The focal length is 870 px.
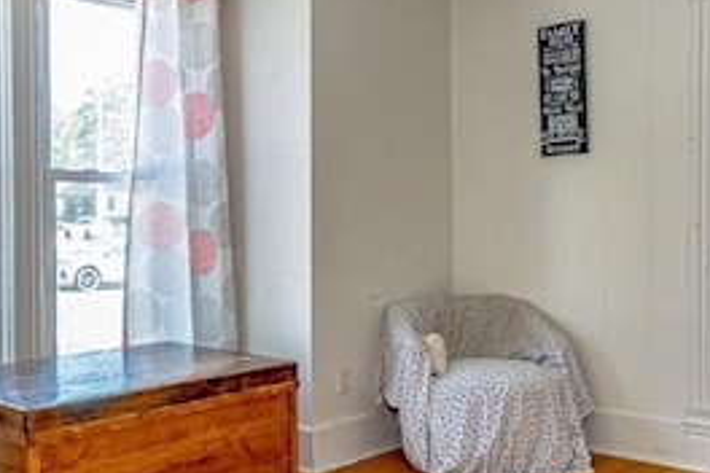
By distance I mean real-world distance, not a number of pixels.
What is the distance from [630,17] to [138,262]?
8.32ft

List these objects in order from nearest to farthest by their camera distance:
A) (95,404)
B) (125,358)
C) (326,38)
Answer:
(95,404), (125,358), (326,38)

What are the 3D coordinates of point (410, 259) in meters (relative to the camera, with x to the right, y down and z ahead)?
(0.28, 0.13, 4.51)

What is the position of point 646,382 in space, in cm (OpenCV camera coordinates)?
(137, 70, 410)

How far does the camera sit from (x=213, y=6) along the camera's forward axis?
4.11m

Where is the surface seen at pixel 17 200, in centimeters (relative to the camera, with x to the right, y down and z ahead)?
(-136, -14, 350)

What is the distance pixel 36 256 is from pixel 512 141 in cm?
244

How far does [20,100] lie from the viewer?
3.51 m

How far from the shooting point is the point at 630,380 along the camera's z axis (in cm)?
415

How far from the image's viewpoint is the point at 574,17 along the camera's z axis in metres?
4.37

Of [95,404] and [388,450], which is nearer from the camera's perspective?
[95,404]

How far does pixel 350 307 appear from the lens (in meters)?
4.17

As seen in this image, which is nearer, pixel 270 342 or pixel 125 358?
pixel 125 358

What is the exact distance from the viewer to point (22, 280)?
3520 mm

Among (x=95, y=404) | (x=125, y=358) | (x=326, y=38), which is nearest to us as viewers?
(x=95, y=404)

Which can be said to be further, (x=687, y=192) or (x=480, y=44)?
(x=480, y=44)

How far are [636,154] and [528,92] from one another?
0.67 metres

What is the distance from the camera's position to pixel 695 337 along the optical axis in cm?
394

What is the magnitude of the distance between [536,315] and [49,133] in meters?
2.41

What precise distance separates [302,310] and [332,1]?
1.43 meters

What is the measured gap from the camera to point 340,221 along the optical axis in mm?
4122

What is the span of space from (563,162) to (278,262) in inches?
59.4

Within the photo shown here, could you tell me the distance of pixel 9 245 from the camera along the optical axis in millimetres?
3483
